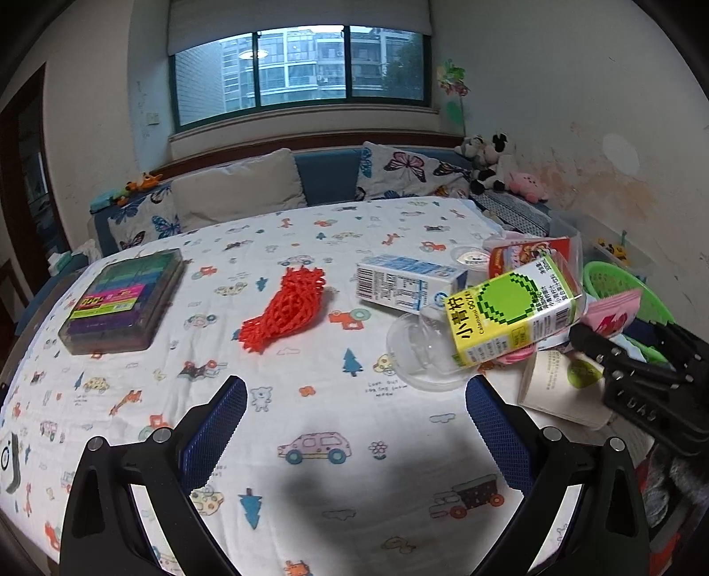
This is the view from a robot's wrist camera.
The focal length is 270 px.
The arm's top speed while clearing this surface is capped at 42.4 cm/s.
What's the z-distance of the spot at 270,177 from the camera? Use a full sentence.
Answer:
Measured from the camera, the spot at 270,177 is 1054 millimetres away.
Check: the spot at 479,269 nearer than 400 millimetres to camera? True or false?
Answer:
True.
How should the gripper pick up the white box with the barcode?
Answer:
Grip opposite sides gently, without crushing
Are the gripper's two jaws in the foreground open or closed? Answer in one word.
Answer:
Open
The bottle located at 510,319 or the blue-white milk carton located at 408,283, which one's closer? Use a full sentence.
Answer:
Comparing how far the blue-white milk carton located at 408,283 and the bottle located at 510,319 are from the camera, the nearer is the bottle.
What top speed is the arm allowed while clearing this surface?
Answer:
The arm may move at up to 42.4 cm/s.
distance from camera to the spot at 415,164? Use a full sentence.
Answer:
The range from the camera to the spot at 415,164 is 1173 millimetres.
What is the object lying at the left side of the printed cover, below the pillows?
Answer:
A clear case with colourful contents
